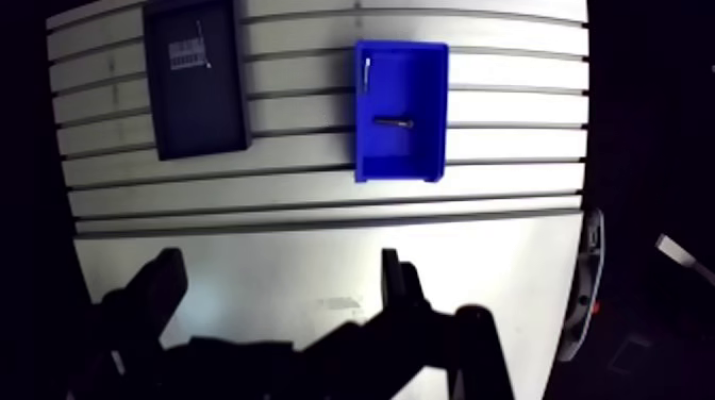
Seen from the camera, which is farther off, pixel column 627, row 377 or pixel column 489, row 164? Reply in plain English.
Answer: It would be pixel column 627, row 377.
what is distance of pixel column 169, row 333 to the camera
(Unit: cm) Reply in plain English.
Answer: Around 59.2 cm.
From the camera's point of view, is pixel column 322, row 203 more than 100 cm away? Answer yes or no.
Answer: no
